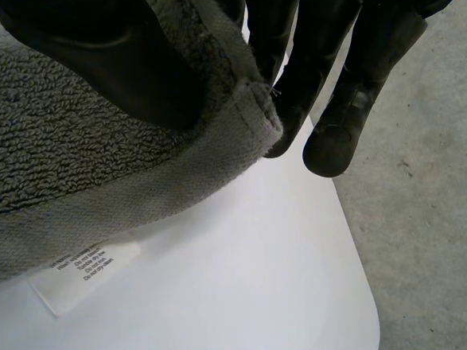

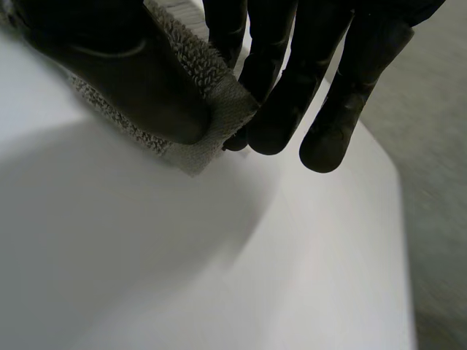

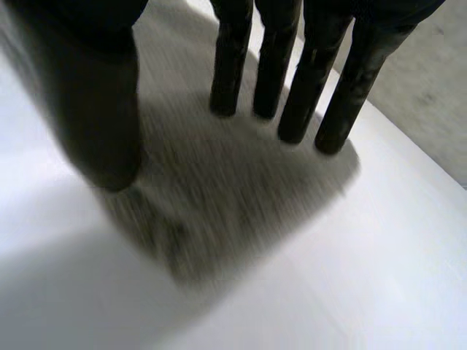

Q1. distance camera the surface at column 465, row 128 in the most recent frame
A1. Roughly 20.6 inches

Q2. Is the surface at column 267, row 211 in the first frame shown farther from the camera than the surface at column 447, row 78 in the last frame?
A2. No

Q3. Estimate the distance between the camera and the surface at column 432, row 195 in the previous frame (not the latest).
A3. Roughly 22.2 inches

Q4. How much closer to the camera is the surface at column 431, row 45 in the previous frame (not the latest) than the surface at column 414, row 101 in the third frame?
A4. 3.3 inches

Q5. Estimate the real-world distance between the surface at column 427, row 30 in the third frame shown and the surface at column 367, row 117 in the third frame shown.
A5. Roughly 8.2 inches

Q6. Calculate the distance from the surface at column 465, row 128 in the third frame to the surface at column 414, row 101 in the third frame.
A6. Roughly 4.0 inches

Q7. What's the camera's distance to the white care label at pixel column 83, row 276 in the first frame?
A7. Roughly 5.6 inches

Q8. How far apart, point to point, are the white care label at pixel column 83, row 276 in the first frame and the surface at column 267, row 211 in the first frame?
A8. Roughly 7.3 inches

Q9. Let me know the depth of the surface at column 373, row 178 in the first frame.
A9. Roughly 19.0 inches

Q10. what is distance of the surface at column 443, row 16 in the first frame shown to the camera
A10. Roughly 16.3 inches

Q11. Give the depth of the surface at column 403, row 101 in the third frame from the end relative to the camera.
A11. Roughly 17.7 inches

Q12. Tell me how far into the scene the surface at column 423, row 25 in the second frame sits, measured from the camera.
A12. Roughly 18.9 inches

